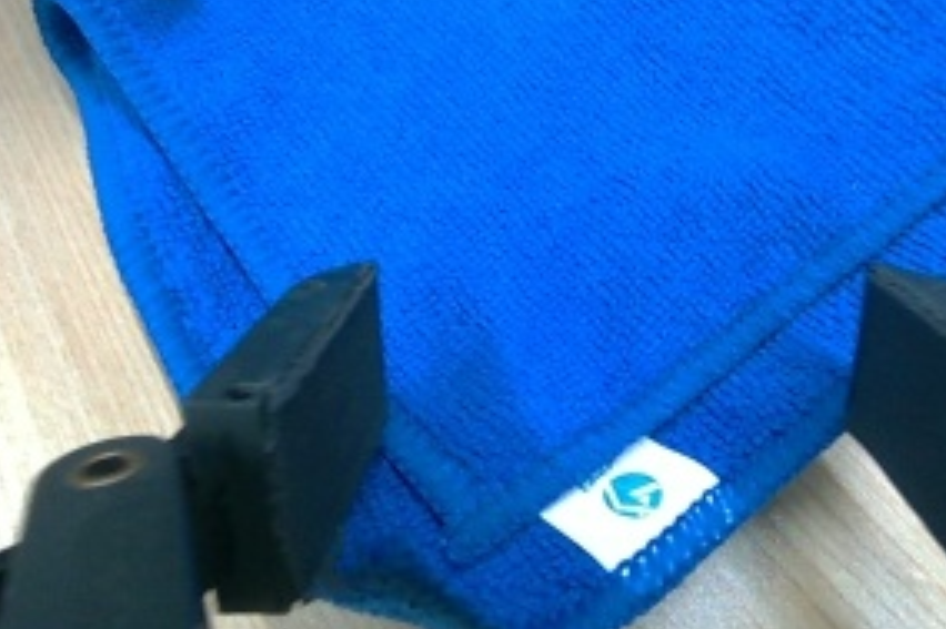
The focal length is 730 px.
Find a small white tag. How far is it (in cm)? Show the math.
Position in the image: (627, 504)
Endpoints: (576, 542), (683, 457)
Size in the image = √((683 − 576)² + (542 − 457)²) = 137 px
Physical size ≈ 1.9 cm
Distance = focal length × physical size ÷ size in the image = 730 × 1.9 ÷ 137 = 10.1 cm
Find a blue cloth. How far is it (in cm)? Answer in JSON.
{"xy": [621, 91], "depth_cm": 13.5}
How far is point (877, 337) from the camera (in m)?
0.084
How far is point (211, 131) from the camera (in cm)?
13.5
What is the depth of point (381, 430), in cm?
9.1
